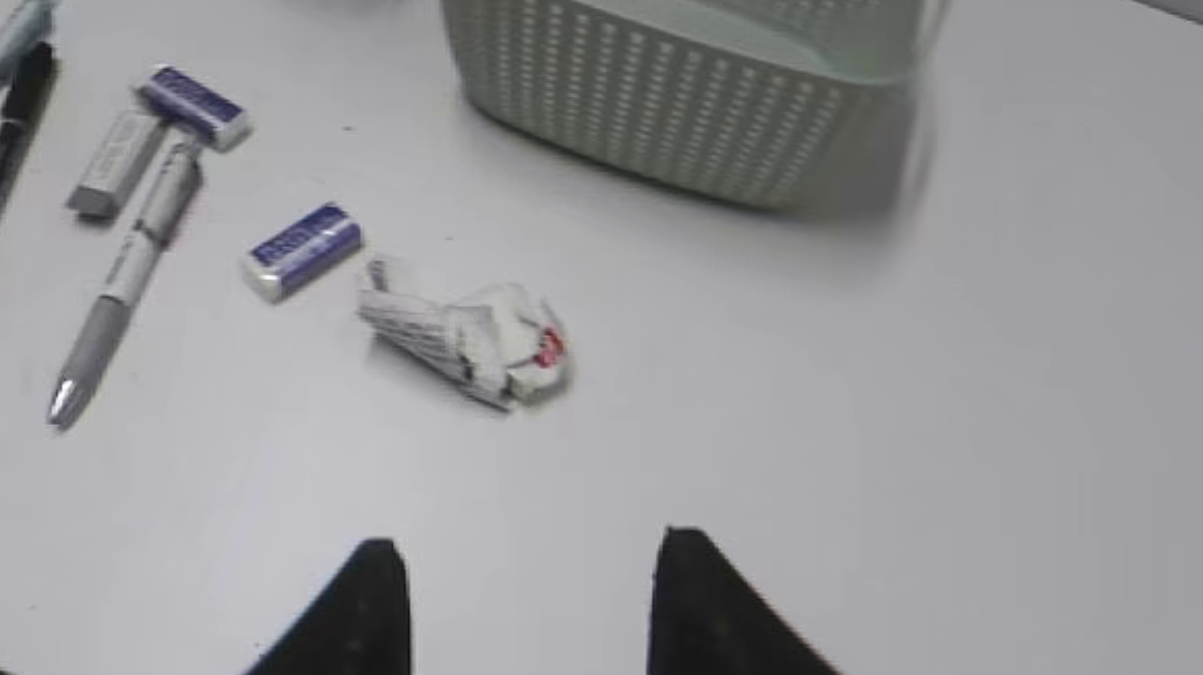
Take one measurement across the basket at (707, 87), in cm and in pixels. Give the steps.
Actual span ≈ 19.0 cm
Opposite edges: (462, 80), (918, 80)
Apparent span = 918 − 462 = 456 px
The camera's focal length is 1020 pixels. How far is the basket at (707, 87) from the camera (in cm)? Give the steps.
Distance from the camera = focal length × actual span / apparent span = 1020 × 19.0 / 456 = 42.5 cm
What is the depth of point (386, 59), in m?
0.485
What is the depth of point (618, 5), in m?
0.524
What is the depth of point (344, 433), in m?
0.385
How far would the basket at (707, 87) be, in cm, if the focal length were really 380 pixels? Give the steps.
Distance from the camera = focal length × actual span / apparent span = 380 × 19.0 / 456 = 15.8 cm
